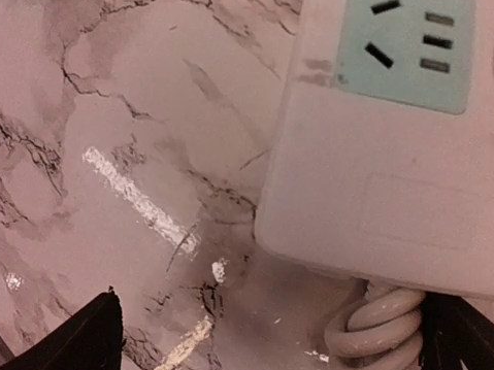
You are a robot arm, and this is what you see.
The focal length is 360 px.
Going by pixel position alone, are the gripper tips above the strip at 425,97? No.
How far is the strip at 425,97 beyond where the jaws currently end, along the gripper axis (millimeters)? 12 mm.
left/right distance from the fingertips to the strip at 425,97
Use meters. Right: 0.037 m.
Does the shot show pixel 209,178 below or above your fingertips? Above.
